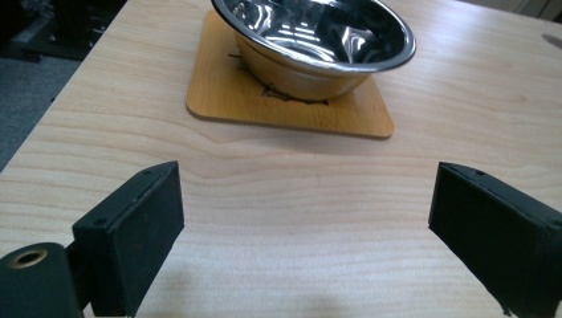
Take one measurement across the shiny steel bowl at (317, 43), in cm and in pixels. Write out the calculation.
Actual span ≈ 10.7 cm
Opposite edges: (240, 50), (414, 50)
Span in pixels = 414 - 240 = 174 px
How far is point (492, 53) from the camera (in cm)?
33.5
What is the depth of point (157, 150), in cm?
15.2
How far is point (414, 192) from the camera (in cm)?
17.1
